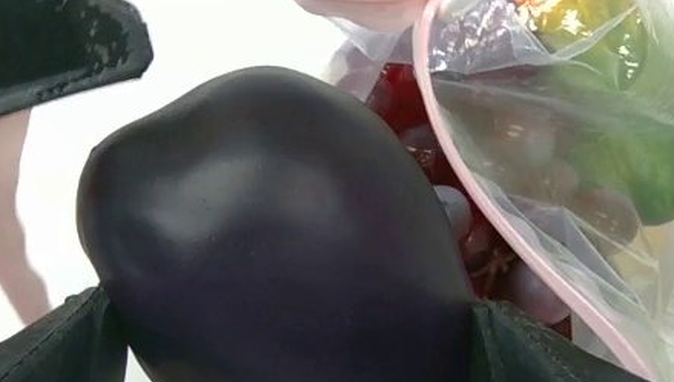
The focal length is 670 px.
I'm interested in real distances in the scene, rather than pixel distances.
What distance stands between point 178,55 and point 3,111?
344mm

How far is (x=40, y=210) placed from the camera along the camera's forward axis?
0.457 metres

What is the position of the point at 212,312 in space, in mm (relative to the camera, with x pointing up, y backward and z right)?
(-22, -119, -23)

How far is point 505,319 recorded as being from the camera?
12.2 cm

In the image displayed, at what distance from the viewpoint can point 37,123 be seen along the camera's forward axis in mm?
485

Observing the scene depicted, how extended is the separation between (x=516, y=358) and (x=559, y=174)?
0.443 ft

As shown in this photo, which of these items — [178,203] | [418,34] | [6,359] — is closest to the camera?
[6,359]

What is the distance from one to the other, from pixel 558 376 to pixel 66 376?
0.076 meters

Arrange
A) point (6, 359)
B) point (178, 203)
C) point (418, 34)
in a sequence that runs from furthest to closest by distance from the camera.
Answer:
1. point (418, 34)
2. point (178, 203)
3. point (6, 359)

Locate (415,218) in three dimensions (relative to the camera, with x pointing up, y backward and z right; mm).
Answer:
(-5, -130, 15)

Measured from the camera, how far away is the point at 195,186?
118 mm

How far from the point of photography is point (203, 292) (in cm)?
11.8

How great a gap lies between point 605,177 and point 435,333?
0.419 ft

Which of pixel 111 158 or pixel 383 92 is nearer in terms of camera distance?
pixel 111 158

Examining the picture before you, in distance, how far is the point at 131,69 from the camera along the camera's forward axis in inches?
5.44

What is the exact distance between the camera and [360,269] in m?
0.121

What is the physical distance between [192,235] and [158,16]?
0.401 metres

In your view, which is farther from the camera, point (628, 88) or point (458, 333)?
point (628, 88)

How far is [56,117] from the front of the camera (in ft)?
1.582

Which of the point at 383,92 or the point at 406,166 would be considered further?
the point at 383,92

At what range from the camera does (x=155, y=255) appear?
0.387ft

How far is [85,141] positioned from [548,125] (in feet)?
1.118

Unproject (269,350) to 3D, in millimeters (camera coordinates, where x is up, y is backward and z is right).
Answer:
(-29, -121, -13)
